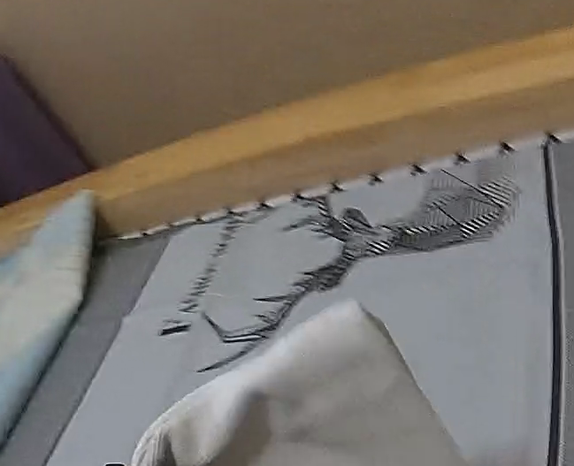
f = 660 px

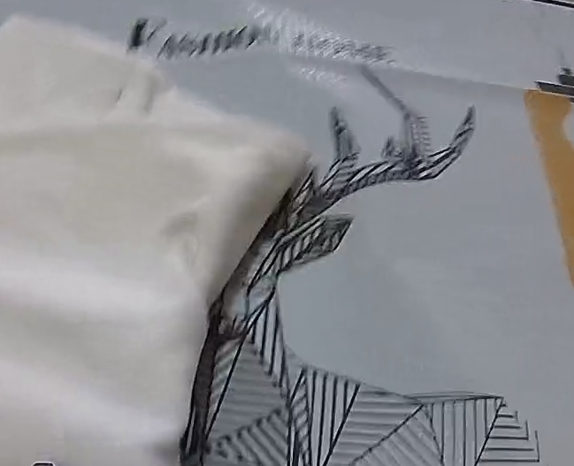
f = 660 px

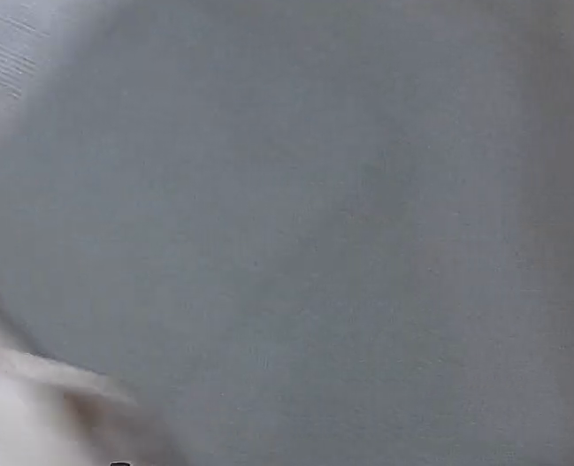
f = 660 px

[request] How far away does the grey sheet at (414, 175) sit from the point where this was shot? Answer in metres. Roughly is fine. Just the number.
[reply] 0.25
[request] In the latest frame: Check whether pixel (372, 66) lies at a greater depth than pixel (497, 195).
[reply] yes
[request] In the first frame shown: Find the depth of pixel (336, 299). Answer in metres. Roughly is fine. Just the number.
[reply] 0.38
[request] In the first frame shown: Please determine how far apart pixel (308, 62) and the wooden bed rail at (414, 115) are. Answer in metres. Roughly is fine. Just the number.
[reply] 0.47
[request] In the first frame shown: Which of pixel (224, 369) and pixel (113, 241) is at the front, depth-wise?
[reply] pixel (224, 369)
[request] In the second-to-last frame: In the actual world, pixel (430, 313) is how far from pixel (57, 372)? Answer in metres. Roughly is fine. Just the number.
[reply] 0.11
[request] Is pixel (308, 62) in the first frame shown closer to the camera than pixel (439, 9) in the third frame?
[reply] no
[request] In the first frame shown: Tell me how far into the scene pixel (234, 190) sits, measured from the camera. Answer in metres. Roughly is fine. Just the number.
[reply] 0.52
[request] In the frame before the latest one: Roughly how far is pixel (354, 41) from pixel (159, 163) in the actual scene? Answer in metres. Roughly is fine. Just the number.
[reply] 0.12
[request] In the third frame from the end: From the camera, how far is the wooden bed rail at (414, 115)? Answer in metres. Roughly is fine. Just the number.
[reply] 0.44
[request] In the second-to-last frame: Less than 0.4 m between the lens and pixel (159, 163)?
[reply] yes
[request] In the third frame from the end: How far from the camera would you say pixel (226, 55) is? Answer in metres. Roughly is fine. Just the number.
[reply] 0.90
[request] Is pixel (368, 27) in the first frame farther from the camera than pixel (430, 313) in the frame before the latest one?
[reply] yes
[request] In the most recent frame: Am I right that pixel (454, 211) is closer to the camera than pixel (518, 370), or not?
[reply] no
